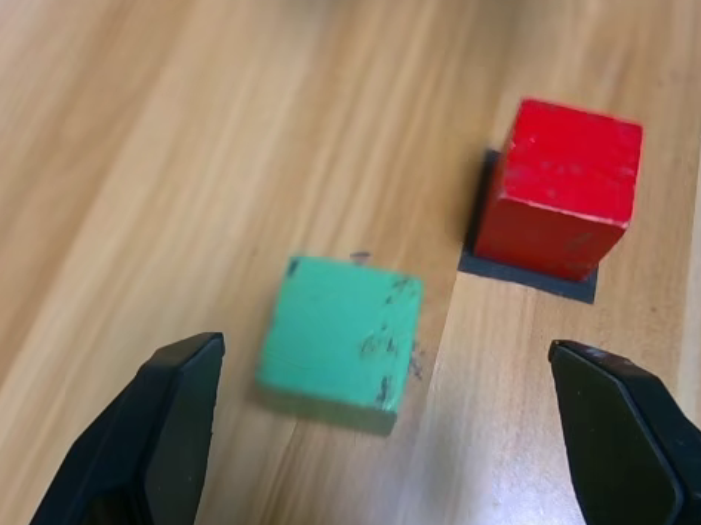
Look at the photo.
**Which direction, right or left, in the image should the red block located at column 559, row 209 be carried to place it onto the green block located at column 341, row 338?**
left

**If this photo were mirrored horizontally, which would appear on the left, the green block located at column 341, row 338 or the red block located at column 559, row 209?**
the red block

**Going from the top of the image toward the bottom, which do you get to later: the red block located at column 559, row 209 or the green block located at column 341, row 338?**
the green block

